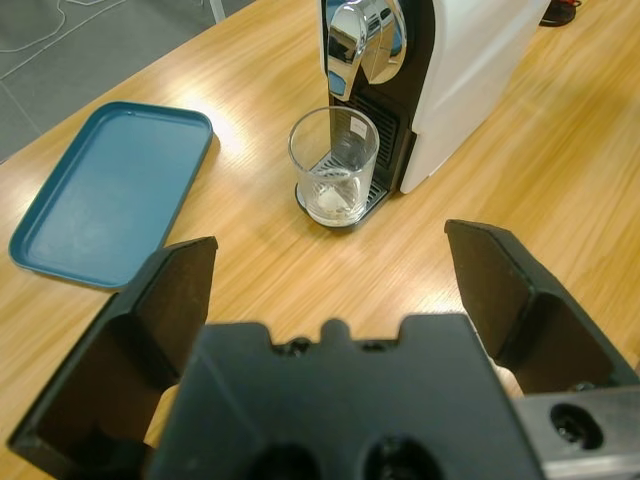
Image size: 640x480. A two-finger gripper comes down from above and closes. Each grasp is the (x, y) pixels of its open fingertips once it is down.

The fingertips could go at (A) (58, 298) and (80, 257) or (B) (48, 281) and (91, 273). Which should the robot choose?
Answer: A

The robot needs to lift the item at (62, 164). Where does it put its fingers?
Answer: [[171, 195], [195, 200]]

